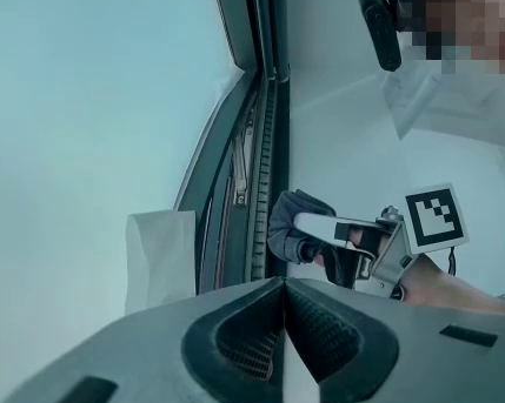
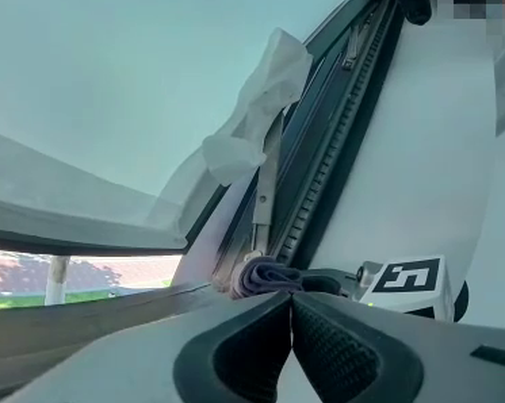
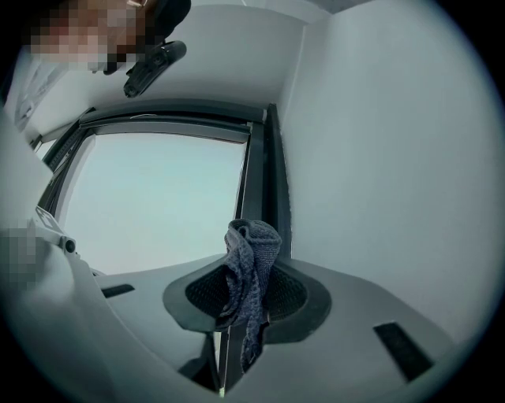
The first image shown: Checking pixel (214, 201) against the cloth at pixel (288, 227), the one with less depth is the cloth at pixel (288, 227).
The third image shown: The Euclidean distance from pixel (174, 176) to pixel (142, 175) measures 11.6 cm.
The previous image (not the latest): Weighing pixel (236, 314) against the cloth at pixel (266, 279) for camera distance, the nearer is pixel (236, 314).
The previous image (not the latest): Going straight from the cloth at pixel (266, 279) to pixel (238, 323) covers 15.7 cm.
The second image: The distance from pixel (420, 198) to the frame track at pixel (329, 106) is 22.2 cm.
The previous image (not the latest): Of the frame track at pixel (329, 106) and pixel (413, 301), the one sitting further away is the frame track at pixel (329, 106).
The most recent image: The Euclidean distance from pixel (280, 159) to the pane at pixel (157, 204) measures 32.9 cm.
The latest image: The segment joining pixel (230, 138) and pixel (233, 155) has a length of 6.4 cm.
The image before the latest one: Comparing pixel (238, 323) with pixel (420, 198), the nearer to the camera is pixel (238, 323).
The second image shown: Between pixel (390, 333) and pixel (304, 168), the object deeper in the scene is pixel (304, 168).
